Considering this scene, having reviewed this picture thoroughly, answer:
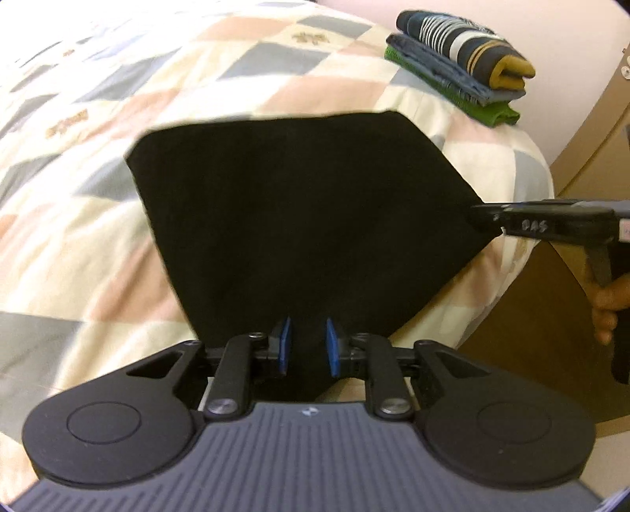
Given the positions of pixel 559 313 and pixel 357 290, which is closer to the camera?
pixel 357 290

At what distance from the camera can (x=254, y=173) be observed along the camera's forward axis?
0.21 meters

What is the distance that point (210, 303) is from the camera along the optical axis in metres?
0.18

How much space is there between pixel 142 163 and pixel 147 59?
389 mm

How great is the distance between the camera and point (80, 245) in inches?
7.86

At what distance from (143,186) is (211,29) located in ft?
1.47

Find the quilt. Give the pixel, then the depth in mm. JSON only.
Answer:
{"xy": [79, 220], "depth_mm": 211}

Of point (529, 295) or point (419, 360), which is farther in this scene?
point (529, 295)

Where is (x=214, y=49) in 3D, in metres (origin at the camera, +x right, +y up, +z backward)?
(-0.169, 0.351, -0.399)

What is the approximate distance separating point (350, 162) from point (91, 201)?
0.25 m

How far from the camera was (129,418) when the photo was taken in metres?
0.05

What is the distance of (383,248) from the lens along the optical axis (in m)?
0.22

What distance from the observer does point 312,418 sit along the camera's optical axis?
0.06 metres

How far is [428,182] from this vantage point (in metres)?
0.26

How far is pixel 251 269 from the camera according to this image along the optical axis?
0.19 m

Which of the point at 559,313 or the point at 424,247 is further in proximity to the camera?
the point at 559,313

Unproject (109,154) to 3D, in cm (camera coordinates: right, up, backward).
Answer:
(-23.7, 11.5, -27.1)

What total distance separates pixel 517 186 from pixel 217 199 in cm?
38.6
